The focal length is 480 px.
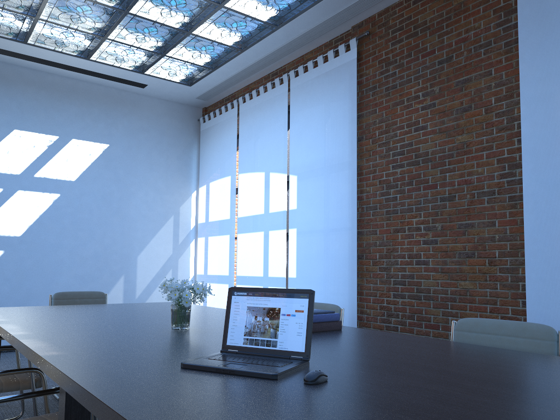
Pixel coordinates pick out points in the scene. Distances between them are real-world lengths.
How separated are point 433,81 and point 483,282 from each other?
197cm

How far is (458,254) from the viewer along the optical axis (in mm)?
4360

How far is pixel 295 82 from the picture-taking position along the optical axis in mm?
6329

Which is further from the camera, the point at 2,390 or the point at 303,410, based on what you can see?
the point at 2,390

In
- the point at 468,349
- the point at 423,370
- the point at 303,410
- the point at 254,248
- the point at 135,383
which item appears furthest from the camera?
the point at 254,248

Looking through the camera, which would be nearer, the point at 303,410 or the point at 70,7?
the point at 303,410

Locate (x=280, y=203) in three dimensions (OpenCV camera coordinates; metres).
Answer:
(0.00, -0.35, 6.44)

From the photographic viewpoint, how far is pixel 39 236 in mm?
6904

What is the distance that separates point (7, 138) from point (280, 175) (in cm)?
384

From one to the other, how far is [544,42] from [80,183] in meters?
6.21

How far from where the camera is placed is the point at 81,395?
1.44 meters

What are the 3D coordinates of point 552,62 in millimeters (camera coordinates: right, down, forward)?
(2095, -1281, 3724)

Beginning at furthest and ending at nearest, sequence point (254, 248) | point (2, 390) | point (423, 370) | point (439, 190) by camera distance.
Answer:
point (254, 248) > point (439, 190) > point (2, 390) > point (423, 370)

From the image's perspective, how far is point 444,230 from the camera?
449 cm

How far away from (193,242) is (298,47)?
3770 mm

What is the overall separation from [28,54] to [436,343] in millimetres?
6536

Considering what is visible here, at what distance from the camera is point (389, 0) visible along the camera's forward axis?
5.09 m

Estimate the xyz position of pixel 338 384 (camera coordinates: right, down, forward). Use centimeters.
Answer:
(18, 49, 152)

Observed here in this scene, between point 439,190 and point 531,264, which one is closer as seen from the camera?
point 531,264

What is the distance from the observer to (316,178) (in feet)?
19.3

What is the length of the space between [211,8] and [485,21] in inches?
112

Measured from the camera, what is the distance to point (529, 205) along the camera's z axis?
3799mm

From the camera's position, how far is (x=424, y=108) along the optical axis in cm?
476
